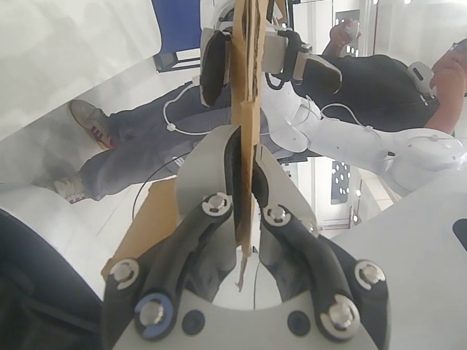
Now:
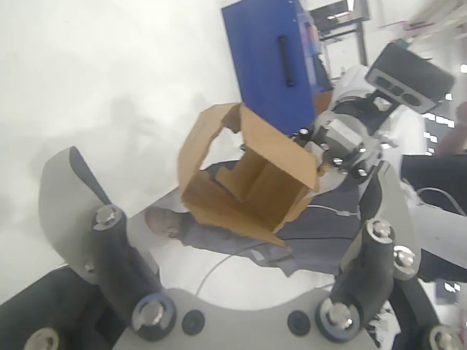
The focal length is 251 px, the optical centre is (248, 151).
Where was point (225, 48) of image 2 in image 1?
out of view
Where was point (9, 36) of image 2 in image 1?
out of view
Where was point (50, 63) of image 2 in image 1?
out of view
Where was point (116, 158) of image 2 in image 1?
out of view
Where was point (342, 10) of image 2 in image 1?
out of view
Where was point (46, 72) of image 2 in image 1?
out of view
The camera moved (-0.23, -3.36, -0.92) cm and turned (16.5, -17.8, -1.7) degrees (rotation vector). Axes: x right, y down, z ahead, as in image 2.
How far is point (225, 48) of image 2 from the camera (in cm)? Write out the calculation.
Same point in image 1: out of view, so can't triangulate
Depth by eye ≈ 64.2 cm
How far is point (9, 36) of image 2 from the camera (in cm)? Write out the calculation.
Same point in image 1: out of view, so can't triangulate
Depth by eye ≈ 20.5 cm
